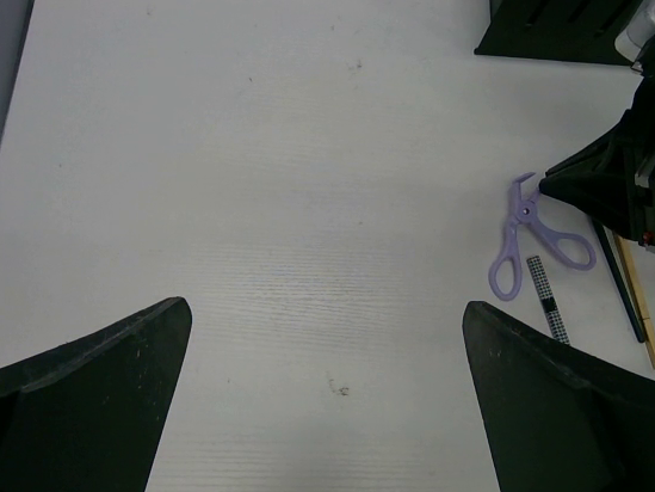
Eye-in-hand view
Query: quick q: the point at column 88, row 276 under 20 cm from the cam?
Result: no
Query: Find the distance between the point at column 413, row 229 and the camera.
Result: 37.6 cm
Query: Estimate the true distance between the checkered stick seen at column 548, row 300 and the tan pencil seen at column 642, row 308.
Result: 7.7 cm
Query: How far from the camera would you say the tan pencil seen at column 642, row 308 is?
Result: 35.9 cm
Query: What is the Euclidean distance between the point at column 538, row 48 and the scissors seen at column 526, row 215?
Result: 15.2 cm
